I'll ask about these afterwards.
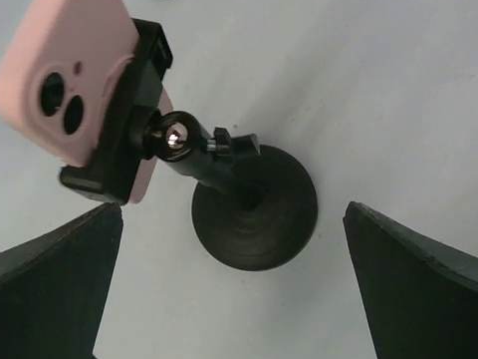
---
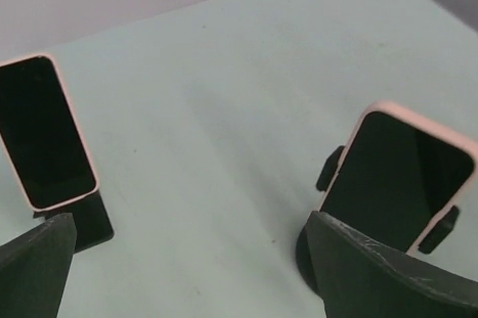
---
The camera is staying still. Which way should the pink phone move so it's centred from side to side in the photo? left
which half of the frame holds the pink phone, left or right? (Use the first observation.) left
